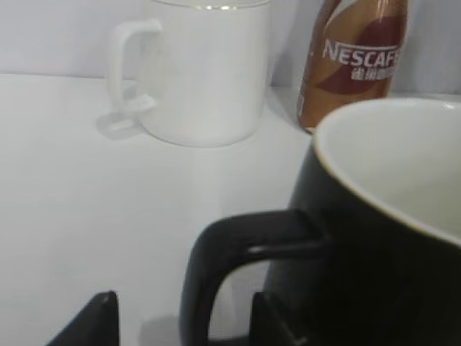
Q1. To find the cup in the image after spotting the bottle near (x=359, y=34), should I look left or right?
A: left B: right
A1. A

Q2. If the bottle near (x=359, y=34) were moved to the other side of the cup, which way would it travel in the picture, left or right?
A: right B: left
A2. B

